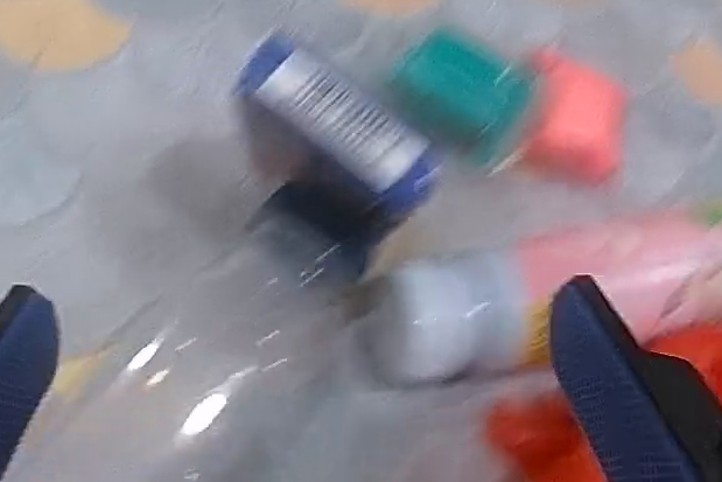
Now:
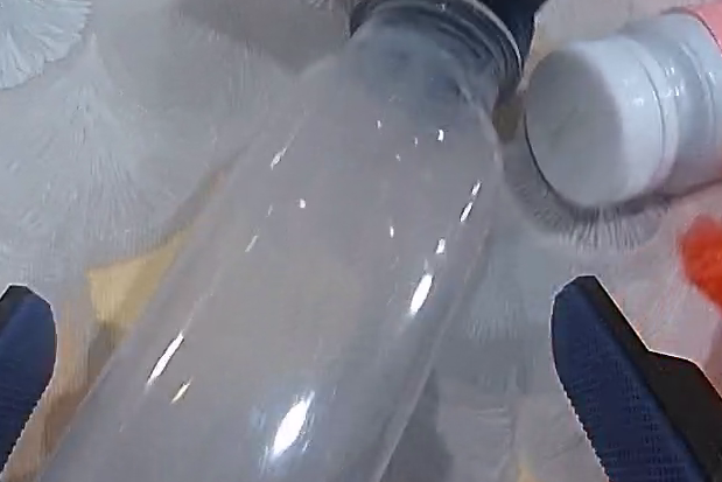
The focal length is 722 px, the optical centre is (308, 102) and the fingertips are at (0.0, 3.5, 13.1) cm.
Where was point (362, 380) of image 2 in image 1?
[200, 477]
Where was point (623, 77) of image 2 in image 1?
[432, 300]
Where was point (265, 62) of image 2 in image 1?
[196, 231]
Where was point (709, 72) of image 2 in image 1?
[508, 309]
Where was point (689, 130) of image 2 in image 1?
[483, 343]
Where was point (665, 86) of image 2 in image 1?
[467, 310]
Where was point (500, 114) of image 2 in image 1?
[352, 301]
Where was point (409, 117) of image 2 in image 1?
[262, 306]
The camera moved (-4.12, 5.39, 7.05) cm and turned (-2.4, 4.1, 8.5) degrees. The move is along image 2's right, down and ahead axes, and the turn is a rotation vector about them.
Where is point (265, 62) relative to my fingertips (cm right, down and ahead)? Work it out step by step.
In image 1: (196, 231)
Lens distortion: small
Corrected for the turn = (196, 231) rotated by (2.4, -4.1, -8.5) degrees = (162, 221)
Parallax in y = 221 - 62 = 159 px
Pixels from centre = 221 - 102 = 119 px
Depth = (focal length · move down - pixels from centre · move ahead) / parallax = (722 · 5.39 - 119 · 7.05) / 159 = (3891.58 - 838.95) / 159 = 3052.63 / 159 = 19.2 cm
Right of the camera = (x - centre x) · depth / focal length = (265 - 308) · 19.2 / 722 = -1.1 cm
Down from the camera = (y - centre y) · depth / focal length = (62 - 102) · 19.2 / 722 = -1.1 cm
From the fingertips = (right, down, depth) - fingertips = (-1.1, -1.1, 19.2) - (0.0, 3.5, 13.1) = (-1.1, -4.6, 6.1) cm
Is that point where the fingertips would close? no
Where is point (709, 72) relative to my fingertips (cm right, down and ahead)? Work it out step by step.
In image 1: (508, 309)
Lens distortion: too large to triangulate
Depth by eye ≈ 15.6 cm
Right of the camera ≈ 9.8 cm
Down from the camera ≈ -0.7 cm
From the fingertips = (right, down, depth) - fingertips = (9.8, -0.7, 15.6) - (0.0, 3.5, 13.1) = (9.8, -4.2, 2.5) cm
Is that point where the fingertips would close? no
